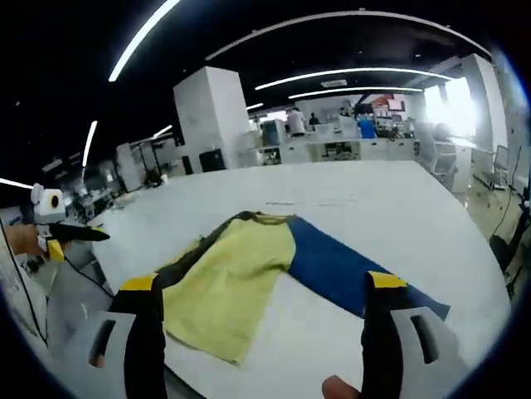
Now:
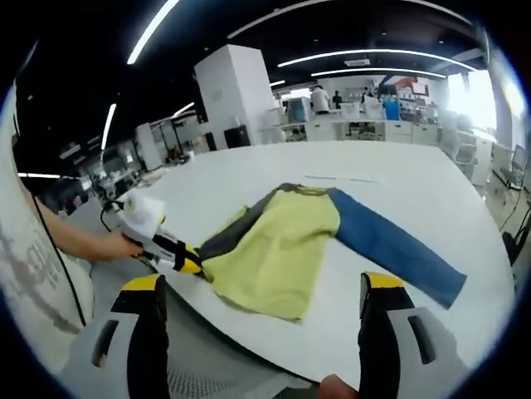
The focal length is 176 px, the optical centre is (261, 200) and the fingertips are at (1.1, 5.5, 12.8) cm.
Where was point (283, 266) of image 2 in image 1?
[227, 302]
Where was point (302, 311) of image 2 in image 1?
[242, 352]
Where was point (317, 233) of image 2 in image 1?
[268, 268]
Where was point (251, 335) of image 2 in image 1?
[191, 371]
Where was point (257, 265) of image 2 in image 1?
[201, 300]
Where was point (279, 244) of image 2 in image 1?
[225, 279]
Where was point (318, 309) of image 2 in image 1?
[260, 350]
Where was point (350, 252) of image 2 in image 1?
[303, 288]
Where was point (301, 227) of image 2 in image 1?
[251, 260]
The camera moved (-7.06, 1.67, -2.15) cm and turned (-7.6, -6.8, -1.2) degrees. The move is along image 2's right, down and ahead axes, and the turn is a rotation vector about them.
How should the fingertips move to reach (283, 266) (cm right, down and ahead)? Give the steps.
Same point in image 1: (227, 302)
Lens distortion: too large to triangulate
Estimated depth ~ 31.6 cm
Right of the camera ~ 4.1 cm
Down from the camera ~ 12.6 cm
From the fingertips = (right, down, depth) - fingertips = (4.1, 12.6, 31.6) - (1.1, 5.5, 12.8) = (3.0, 7.1, 18.8) cm
Would the fingertips close on that exact spot? no
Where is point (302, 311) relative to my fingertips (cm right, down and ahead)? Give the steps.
Same point in image 1: (242, 352)
Lens distortion: too large to triangulate
Estimated depth ~ 22.4 cm
Right of the camera ~ 6.2 cm
Down from the camera ~ 16.9 cm
From the fingertips = (right, down, depth) - fingertips = (6.2, 16.9, 22.4) - (1.1, 5.5, 12.8) = (5.1, 11.4, 9.6) cm
Would the fingertips close on that exact spot? no
